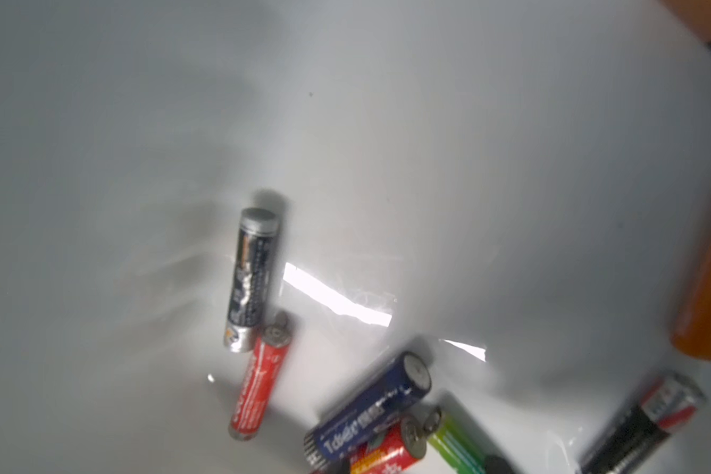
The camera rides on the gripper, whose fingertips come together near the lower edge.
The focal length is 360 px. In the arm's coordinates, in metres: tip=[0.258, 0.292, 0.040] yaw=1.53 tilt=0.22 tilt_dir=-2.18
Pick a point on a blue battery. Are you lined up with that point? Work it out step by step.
Blue battery: at (373, 409)
Going straight down, the gripper lands at: (422, 406)
Offset right in the picture ≈ -0.014 m
Offset up in the picture ≈ 0.003 m
Picture right, in the arm's axes = (cos(yaw), sin(yaw)) = (cos(1.53), sin(1.53)) = (0.041, 0.999)
Picture up, in the arm's axes = (-sin(yaw), cos(yaw)) = (-0.999, 0.041)
Move = offset right × picture right + offset up × picture up = -0.014 × (0.041, 0.999) + 0.003 × (-0.999, 0.041) = (-0.004, -0.014) m
New position = tip + move = (0.258, 0.292) + (-0.004, -0.014) = (0.254, 0.278) m
Length of the move = √((-0.004)² + (-0.014)²) = 0.015 m
Lined up (within 0.02 m)? 0.015 < 0.02, so yes
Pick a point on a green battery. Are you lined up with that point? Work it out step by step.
Green battery: at (462, 454)
Going straight down, the gripper lands at: (422, 406)
Offset right in the picture ≈ 0.013 m
Offset up in the picture ≈ -0.011 m
Picture right, in the arm's axes = (cos(yaw), sin(yaw)) = (cos(1.53), sin(1.53)) = (0.041, 0.999)
Picture up, in the arm's axes = (-sin(yaw), cos(yaw)) = (-0.999, 0.041)
Move = offset right × picture right + offset up × picture up = 0.013 × (0.041, 0.999) + (-0.011) × (-0.999, 0.041) = (0.012, 0.013) m
New position = tip + move = (0.258, 0.292) + (0.012, 0.013) = (0.270, 0.305) m
Length of the move = √(0.012² + 0.013²) = 0.018 m
Lined up (within 0.02 m)? 0.018 < 0.02, so yes
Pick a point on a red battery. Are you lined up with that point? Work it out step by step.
Red battery: at (274, 341)
Going straight down, the gripper lands at: (422, 406)
Offset right in the picture ≈ -0.047 m
Offset up in the picture ≈ 0.020 m
Picture right, in the arm's axes = (cos(yaw), sin(yaw)) = (cos(1.53), sin(1.53)) = (0.041, 0.999)
Picture up, in the arm's axes = (-sin(yaw), cos(yaw)) = (-0.999, 0.041)
Move = offset right × picture right + offset up × picture up = -0.047 × (0.041, 0.999) + 0.020 × (-0.999, 0.041) = (-0.022, -0.046) m
New position = tip + move = (0.258, 0.292) + (-0.022, -0.046) = (0.236, 0.246) m
Length of the move = √((-0.022)² + (-0.046)²) = 0.051 m
Lined up (within 0.02 m)? 0.051 ≥ 0.02, so no
